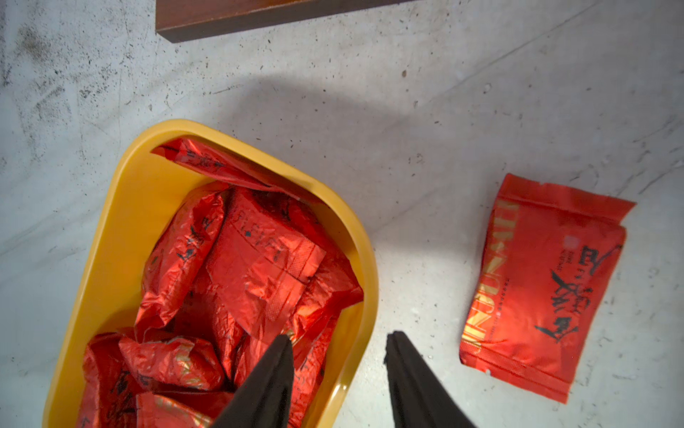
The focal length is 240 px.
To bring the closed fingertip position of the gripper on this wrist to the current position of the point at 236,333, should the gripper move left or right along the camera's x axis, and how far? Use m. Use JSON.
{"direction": "left", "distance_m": 0.069}

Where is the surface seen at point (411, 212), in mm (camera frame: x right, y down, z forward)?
(48, 2, 156)

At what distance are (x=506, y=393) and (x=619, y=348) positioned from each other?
0.061 meters

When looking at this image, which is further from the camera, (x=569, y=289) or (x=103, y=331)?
(x=103, y=331)

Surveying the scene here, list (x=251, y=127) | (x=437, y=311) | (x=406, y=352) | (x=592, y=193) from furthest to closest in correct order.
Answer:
(x=251, y=127), (x=437, y=311), (x=592, y=193), (x=406, y=352)

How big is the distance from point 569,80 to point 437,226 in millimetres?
103

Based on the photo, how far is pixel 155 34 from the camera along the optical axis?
8.56 inches

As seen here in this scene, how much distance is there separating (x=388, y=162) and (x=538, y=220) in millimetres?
86

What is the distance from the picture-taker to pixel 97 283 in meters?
0.148

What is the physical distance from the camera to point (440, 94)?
15.2 cm

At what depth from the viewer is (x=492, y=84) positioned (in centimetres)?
14.4

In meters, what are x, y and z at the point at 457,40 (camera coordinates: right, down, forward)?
(0.075, -0.098, 0.149)

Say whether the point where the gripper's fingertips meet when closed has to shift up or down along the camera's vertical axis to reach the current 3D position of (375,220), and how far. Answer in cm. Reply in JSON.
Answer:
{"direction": "up", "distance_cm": 4.3}

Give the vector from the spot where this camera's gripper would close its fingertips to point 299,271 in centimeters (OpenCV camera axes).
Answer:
(-2.0, -2.1, 2.6)

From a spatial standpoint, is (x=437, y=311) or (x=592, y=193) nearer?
(x=592, y=193)

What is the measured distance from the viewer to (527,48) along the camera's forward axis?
0.457ft

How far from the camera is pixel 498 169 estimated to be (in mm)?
143

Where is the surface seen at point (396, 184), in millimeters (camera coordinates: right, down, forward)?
(39, -15, 159)

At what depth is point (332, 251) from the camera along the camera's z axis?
0.433ft

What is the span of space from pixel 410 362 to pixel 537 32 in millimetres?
179

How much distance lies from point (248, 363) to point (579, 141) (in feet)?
0.761

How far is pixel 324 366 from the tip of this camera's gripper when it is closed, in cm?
5.1

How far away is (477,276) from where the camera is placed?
0.146 metres

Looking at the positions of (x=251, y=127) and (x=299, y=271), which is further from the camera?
(x=251, y=127)

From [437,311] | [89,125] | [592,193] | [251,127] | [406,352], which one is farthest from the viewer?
[89,125]

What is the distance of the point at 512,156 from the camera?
0.141 meters

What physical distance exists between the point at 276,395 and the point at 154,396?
0.129m
